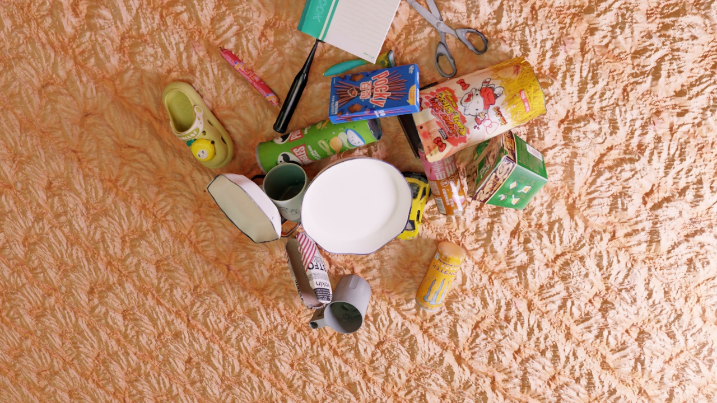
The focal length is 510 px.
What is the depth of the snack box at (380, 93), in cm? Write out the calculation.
Opposite edges: (329, 101), (419, 88)
Physical size across the line of sight: about 15.8 cm
Size in the image = sqrt((419 - 329)^2 + (101 - 88)^2) = 91 px
Distance = focal length * physical size / size in the image = 510 * 15.8 / 91 = 88.5 cm
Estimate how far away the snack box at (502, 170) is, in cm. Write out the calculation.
Opposite edges: (467, 172), (546, 172)
Physical size across the line of sight: about 13.8 cm
Size in the image = 546 - 467 = 79 px
Distance = focal length * physical size / size in the image = 510 * 13.8 / 79 = 89.1 cm
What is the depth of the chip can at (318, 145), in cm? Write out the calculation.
Opposite edges: (257, 161), (380, 120)
Physical size across the line of sight: about 24.3 cm
Size in the image = sqrt((380 - 257)^2 + (161 - 120)^2) = 130 px
Distance = focal length * physical size / size in the image = 510 * 24.3 / 130 = 95.3 cm
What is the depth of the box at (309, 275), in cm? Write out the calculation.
Opposite edges: (297, 232), (323, 306)
Physical size across the line of sight: about 16.3 cm
Size in the image = sqrt((323 - 297)^2 + (306 - 232)^2) = 78 px
Distance = focal length * physical size / size in the image = 510 * 16.3 / 78 = 106.6 cm
